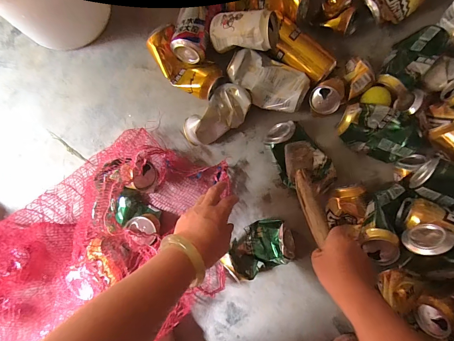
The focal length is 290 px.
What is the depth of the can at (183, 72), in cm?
55.0
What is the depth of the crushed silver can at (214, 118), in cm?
53.3
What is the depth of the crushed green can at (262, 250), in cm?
52.3
